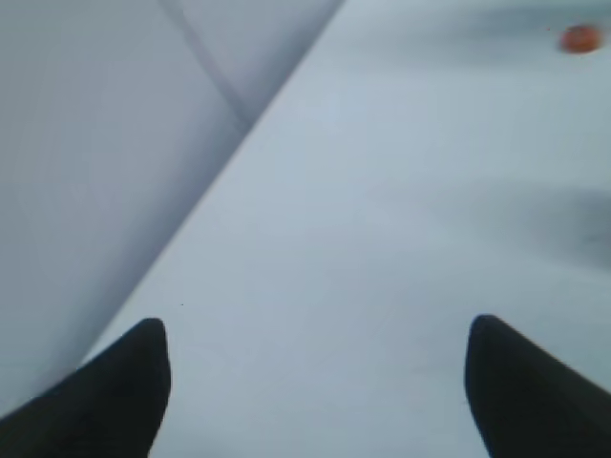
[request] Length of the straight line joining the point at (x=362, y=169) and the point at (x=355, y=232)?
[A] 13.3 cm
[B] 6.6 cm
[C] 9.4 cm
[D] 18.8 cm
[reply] [B]
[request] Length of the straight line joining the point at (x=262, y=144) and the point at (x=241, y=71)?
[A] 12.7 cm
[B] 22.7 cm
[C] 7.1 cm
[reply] [A]
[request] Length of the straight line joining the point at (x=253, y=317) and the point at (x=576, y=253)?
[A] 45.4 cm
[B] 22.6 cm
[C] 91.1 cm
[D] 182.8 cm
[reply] [B]
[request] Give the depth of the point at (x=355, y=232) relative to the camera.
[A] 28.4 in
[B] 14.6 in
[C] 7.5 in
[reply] [B]
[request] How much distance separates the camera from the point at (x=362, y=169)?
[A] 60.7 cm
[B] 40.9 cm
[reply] [B]
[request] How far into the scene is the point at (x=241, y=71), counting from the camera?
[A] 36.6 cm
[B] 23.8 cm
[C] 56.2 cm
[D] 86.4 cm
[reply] [C]
